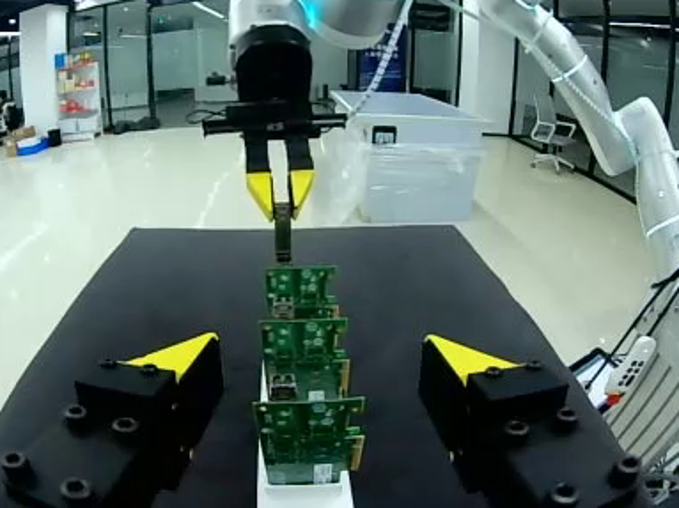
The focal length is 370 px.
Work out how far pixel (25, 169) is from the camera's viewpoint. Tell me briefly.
The camera is 11.9 ft from pixel (25, 169).
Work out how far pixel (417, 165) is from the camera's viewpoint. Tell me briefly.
The camera is 8.0 ft from pixel (417, 165).
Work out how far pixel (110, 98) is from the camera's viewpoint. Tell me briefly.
The camera is 15.9 ft from pixel (110, 98).
